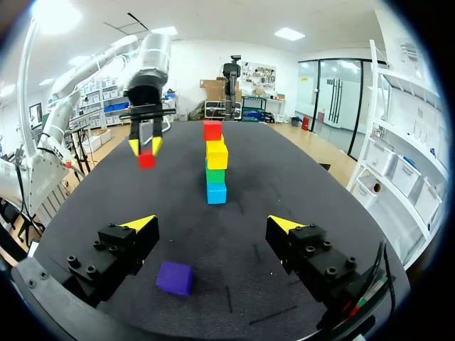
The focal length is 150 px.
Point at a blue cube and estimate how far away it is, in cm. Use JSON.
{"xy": [217, 191], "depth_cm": 23.7}
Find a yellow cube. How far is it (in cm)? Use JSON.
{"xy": [217, 154], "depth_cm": 22.1}
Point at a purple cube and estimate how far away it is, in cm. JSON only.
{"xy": [174, 280], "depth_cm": 10.6}
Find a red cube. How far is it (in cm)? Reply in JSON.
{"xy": [212, 127], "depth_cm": 24.9}
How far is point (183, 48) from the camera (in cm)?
339.5
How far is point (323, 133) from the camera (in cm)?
348.4
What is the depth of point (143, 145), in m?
0.466
